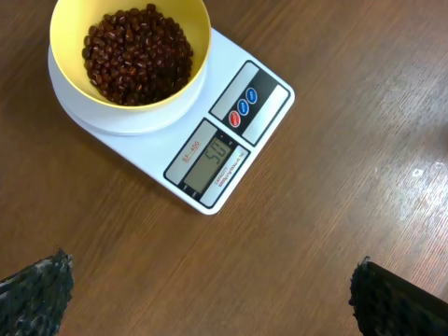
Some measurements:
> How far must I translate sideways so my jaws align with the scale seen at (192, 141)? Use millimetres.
Left by 22 mm
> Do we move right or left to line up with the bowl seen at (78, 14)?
Left
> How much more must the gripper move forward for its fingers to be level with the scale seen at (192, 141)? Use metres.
0.194 m
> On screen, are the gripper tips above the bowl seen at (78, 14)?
No
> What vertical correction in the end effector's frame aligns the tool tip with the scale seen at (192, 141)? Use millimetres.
Down by 30 mm
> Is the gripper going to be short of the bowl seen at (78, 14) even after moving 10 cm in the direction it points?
Yes
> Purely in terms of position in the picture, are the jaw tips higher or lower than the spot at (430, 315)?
Higher
